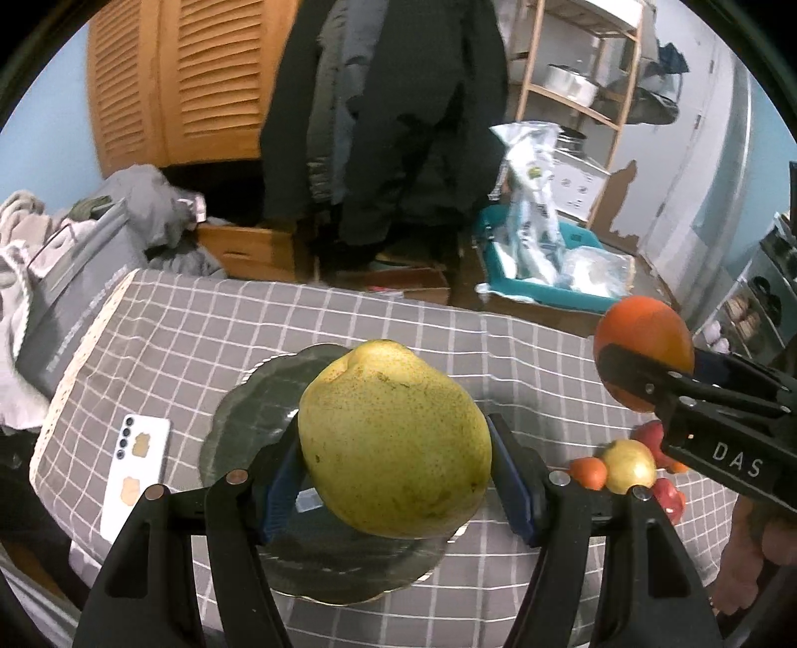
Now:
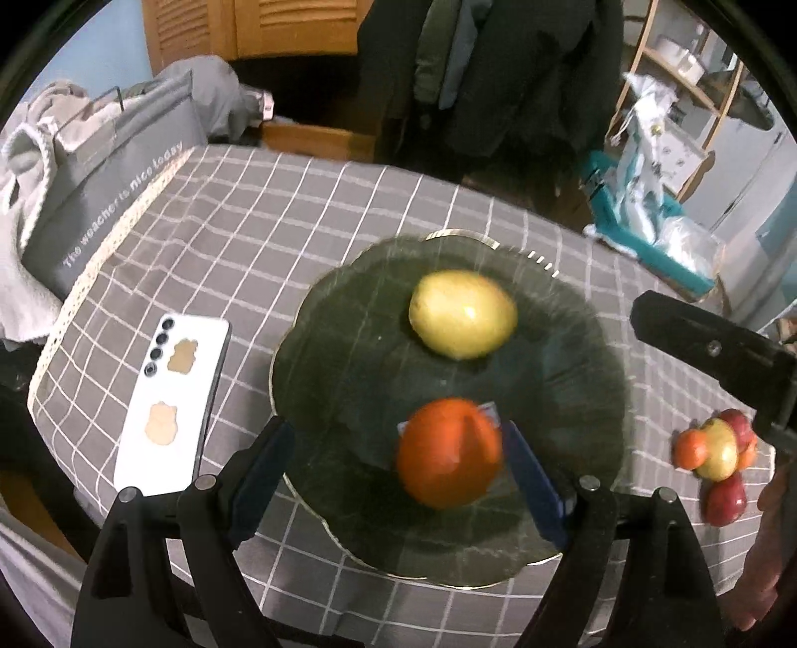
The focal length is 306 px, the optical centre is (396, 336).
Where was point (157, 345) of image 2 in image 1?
[124, 437]
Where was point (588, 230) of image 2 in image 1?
[480, 288]
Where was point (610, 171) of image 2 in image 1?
[505, 222]
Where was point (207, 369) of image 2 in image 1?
[157, 454]
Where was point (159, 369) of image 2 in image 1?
[126, 453]
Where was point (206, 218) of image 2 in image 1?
[149, 337]
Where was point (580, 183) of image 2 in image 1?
[474, 242]
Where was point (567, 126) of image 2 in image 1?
[453, 193]
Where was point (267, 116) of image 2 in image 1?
[200, 218]
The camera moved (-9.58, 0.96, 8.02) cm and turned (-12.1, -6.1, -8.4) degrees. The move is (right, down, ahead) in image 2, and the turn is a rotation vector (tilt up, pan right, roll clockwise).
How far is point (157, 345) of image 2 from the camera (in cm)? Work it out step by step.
In image 1: (124, 437)
Lens distortion: too large to triangulate
Estimated depth ≈ 20.0 cm
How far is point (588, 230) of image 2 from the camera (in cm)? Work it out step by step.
In image 1: (480, 288)
Lens distortion: too large to triangulate
Estimated depth ≈ 42.8 cm
